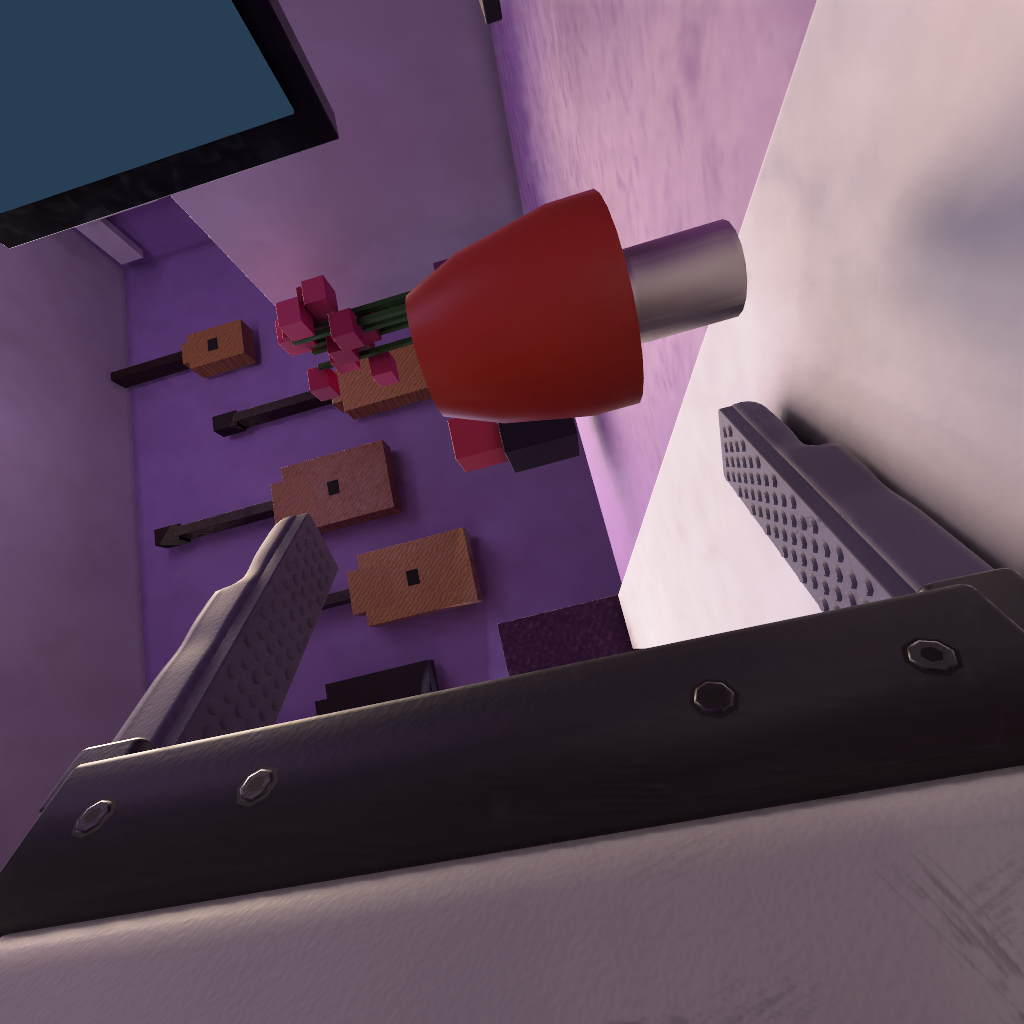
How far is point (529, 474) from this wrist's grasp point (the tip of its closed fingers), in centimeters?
379.2

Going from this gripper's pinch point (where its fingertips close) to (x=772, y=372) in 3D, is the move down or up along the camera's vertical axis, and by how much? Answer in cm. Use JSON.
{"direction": "up", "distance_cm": 2.8}

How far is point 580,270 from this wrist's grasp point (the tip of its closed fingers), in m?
0.078

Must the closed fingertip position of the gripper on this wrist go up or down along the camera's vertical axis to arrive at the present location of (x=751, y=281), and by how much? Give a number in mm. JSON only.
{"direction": "up", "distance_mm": 50}

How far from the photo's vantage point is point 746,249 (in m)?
0.132

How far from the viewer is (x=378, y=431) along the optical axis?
418.7cm

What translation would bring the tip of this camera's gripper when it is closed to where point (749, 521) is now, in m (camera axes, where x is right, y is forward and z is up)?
(0.075, 0.029, -0.008)

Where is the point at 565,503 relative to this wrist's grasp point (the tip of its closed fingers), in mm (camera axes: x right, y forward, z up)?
(363, 3695, 53)

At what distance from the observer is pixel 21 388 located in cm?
363.5

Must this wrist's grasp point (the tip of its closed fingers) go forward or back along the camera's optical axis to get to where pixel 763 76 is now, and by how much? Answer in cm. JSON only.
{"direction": "forward", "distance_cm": 2.8}

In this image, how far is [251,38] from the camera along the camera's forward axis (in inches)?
21.39

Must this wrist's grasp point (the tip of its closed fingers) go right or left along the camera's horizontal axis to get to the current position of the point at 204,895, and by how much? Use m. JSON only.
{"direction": "left", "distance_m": 0.030}

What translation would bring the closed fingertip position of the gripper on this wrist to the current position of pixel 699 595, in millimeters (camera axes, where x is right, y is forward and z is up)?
(96, 140, -48)

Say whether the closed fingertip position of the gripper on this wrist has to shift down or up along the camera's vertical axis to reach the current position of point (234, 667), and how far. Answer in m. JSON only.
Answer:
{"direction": "down", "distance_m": 0.035}

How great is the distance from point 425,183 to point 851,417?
148.8 cm

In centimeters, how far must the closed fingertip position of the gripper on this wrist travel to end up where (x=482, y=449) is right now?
86.8

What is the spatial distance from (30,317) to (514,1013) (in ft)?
17.038

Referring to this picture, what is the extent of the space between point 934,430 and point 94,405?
5244 mm

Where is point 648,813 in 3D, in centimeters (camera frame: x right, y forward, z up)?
(1.2, 4.9, -2.6)

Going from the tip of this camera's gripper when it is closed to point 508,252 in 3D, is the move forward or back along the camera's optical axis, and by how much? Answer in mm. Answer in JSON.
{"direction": "back", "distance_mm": 67}
